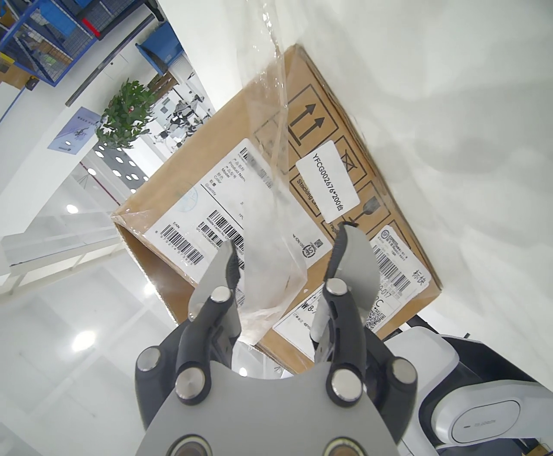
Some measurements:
Assess if point (67,123) is at a larger distance from the camera than point (108,394).
A: No
B: Yes
A
Guess how far point (111,32) is from the lens.
A: 3.39 metres
B: 5.65 metres
C: 2.03 metres
C
For this image, determine the depth of point (122,52).
A: 1.13 metres
B: 2.16 metres
B
Estimate the real-world distance between point (67,123) and point (108,394).
A: 2.10 metres
B: 4.07 metres
B
More than 0.09 metres between the camera and point (130,206)?
A: Yes
B: No
A
What's the distance from my viewpoint to point (252,414)?
A: 0.03 metres
B: 0.06 metres
C: 0.02 metres
D: 0.13 metres
B
Compute the depth of point (108,356) in camera coordinates.
A: 3.61 metres
B: 6.18 metres
C: 2.11 metres
A
